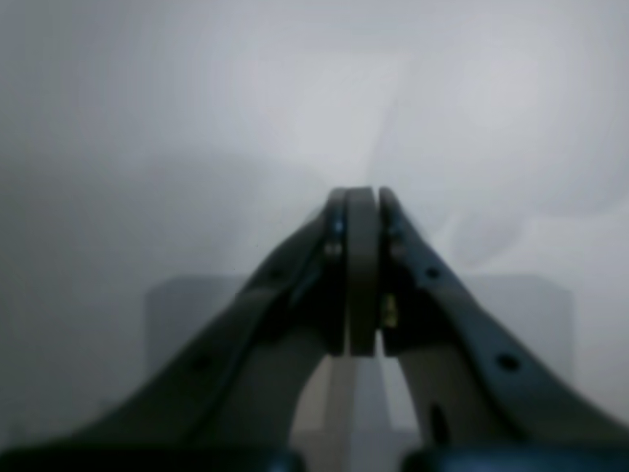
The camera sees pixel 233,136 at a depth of 0.128 metres.
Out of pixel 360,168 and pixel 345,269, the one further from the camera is pixel 360,168.
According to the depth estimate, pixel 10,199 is 0.148 metres from the camera.
